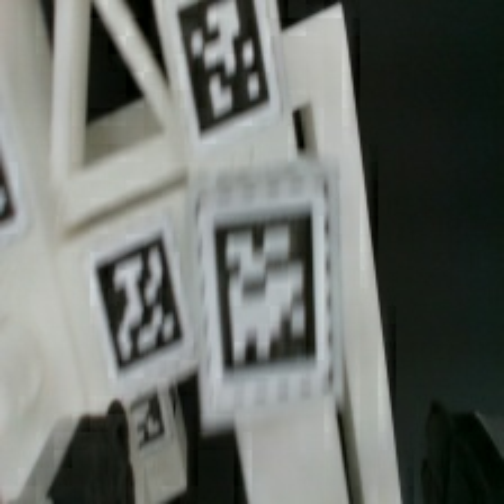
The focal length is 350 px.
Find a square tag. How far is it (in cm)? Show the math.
Position in the image: (266, 257)
Endpoints: (201, 295), (336, 290)
Size in pixels = √((336 − 201)² + (295 − 290)²) = 135 px
Physical size ≈ 3.1 cm
Depth = focal length × physical size ÷ size in pixels = 350 × 3.1 ÷ 135 = 8.0 cm
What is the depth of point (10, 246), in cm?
10.9
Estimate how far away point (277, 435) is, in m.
0.117
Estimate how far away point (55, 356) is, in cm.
11.3
